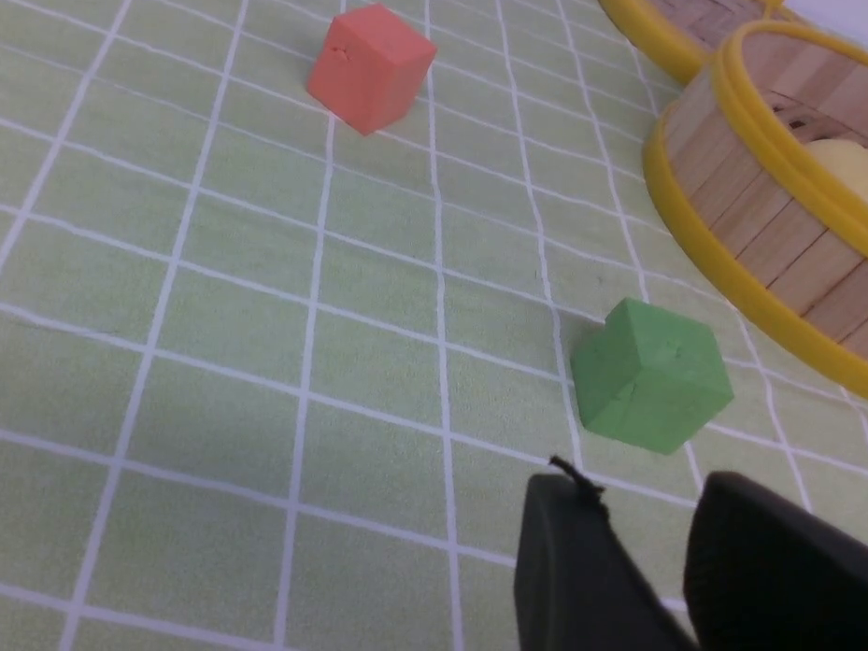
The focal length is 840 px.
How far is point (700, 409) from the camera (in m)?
0.280
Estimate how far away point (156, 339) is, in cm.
25.1
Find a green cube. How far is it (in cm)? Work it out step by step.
Location: (647, 364)
Edges: (574, 352), (727, 403)
Size in the image = √((727 - 574)² + (403 - 352)²) = 161 px
True size ≈ 5.3 cm
Depth = focal length · true size / size in the image = 840 · 5.3 / 161 = 27.7 cm
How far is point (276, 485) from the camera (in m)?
0.232
